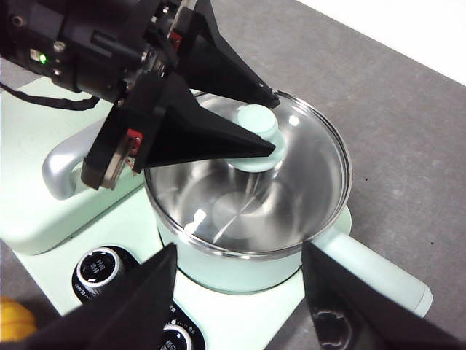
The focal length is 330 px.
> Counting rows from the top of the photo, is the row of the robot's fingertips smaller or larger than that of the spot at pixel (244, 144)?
larger
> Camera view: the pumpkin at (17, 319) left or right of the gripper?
left
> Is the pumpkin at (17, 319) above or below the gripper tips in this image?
below
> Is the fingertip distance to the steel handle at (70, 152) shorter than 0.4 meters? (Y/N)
Y
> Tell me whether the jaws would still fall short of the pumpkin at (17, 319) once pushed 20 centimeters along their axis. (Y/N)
N
